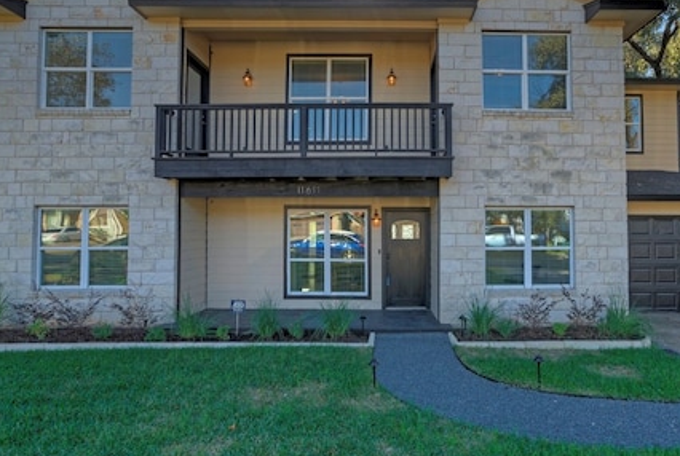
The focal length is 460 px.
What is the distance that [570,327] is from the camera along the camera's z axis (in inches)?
314

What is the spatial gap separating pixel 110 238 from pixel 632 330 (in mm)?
9626

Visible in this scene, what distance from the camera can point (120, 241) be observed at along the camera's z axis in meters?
9.50

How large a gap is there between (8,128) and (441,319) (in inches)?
350

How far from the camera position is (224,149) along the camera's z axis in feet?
32.8

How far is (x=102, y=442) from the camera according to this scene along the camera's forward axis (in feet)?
15.6

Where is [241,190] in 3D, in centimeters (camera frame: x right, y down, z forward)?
(-185, -78, 926)

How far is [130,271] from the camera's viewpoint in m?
9.34

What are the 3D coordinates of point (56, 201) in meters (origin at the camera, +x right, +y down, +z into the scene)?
(-5.24, -0.56, 9.41)

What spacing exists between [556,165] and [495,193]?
132 cm

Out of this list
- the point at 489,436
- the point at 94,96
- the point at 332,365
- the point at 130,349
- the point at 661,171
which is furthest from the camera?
the point at 661,171

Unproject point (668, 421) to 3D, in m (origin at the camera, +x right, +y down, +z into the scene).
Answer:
(3.41, 2.00, 4.65)

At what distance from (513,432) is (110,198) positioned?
8043 mm

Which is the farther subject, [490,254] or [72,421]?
[490,254]

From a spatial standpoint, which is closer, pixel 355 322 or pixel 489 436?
pixel 489 436

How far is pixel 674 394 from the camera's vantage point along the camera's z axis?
17.1ft

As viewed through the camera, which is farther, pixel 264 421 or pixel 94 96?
pixel 94 96

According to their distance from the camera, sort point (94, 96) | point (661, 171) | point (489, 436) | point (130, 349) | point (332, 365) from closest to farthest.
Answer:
point (489, 436) → point (332, 365) → point (130, 349) → point (94, 96) → point (661, 171)

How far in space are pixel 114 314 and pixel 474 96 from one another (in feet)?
26.0

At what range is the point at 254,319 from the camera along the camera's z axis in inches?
345

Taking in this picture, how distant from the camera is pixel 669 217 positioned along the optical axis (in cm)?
950

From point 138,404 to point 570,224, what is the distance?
24.8ft

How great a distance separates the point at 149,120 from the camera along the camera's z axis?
916cm
